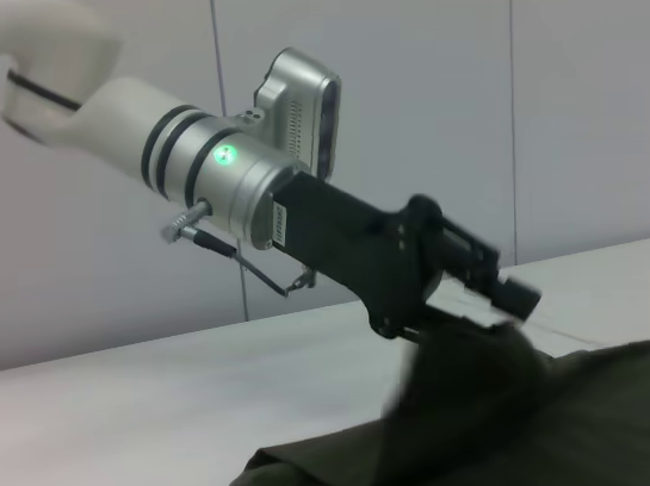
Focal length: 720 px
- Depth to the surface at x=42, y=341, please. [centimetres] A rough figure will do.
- The camera is 78 centimetres from the surface at x=42, y=341.
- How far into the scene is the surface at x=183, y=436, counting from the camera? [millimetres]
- Roughly 520 millimetres.
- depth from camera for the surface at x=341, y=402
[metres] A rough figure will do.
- The camera is 0.56 metres from the surface at x=341, y=402.
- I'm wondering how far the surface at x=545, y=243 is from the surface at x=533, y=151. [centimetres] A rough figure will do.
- Roughly 14 centimetres.
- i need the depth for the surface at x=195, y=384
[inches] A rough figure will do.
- Close to 25 inches.
